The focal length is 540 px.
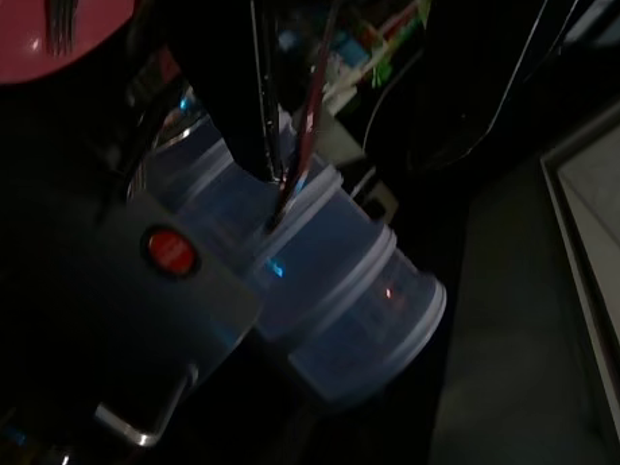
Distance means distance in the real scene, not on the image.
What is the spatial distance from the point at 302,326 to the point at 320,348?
0.034m

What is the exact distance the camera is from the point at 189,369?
0.370 m

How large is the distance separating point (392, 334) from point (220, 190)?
9.96 inches

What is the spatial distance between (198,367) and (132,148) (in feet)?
0.519

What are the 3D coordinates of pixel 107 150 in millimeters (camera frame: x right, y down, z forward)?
(-147, -59, 386)

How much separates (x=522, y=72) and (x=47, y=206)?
351mm

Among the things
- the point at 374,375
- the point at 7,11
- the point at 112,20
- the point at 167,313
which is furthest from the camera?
the point at 374,375

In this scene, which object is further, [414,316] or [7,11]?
[414,316]

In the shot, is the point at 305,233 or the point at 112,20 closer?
the point at 112,20

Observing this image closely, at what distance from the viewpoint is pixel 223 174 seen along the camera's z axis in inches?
23.93

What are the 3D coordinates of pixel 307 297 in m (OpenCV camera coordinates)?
(-0.004, 0.073, 0.600)

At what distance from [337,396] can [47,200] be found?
0.389m

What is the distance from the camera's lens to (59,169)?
36.6cm

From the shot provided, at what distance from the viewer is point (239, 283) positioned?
446 mm

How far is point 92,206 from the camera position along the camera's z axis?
0.368 m

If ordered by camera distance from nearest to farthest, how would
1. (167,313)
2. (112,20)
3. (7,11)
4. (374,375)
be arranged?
(7,11)
(112,20)
(167,313)
(374,375)

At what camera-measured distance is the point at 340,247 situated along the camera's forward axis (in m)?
0.620

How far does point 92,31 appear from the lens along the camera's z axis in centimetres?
30.1

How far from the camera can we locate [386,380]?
0.597 meters

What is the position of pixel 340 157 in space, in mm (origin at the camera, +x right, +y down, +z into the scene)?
(48, -122, 892)

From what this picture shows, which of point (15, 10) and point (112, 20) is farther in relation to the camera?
point (112, 20)

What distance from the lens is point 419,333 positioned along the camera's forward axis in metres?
0.603

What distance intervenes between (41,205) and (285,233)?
29.4 centimetres
